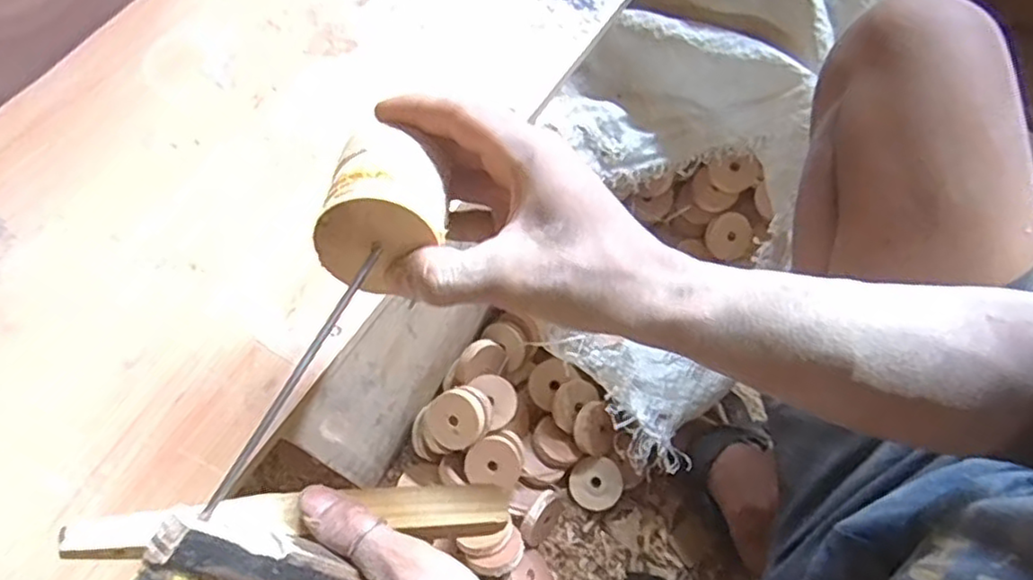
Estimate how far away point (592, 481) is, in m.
0.636
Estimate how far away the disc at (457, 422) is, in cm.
60.0
